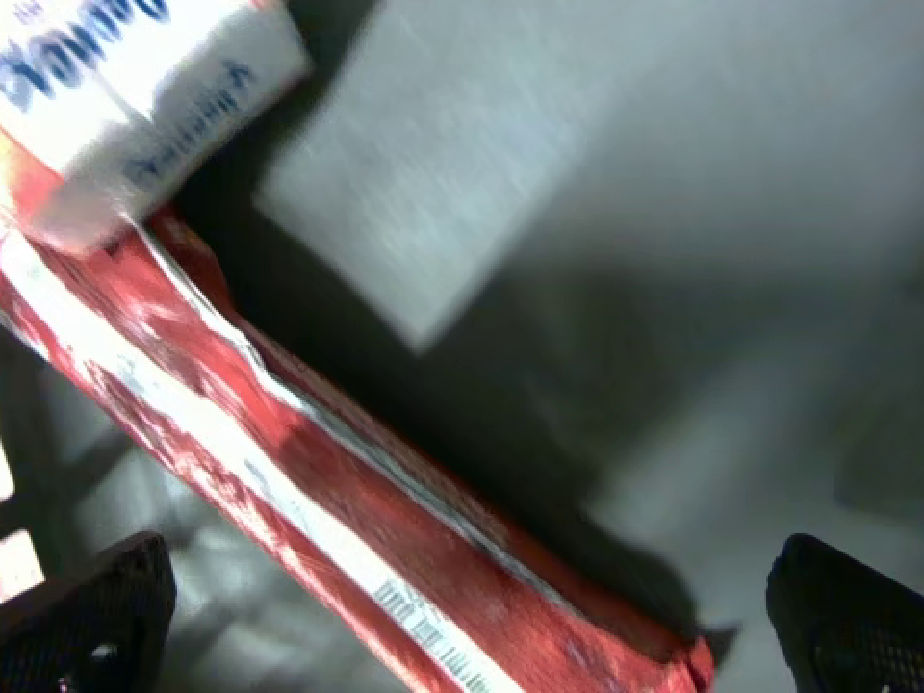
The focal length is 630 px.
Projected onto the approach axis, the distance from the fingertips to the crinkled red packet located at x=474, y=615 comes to 0.4 inches.
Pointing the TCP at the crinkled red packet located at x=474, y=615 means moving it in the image down.
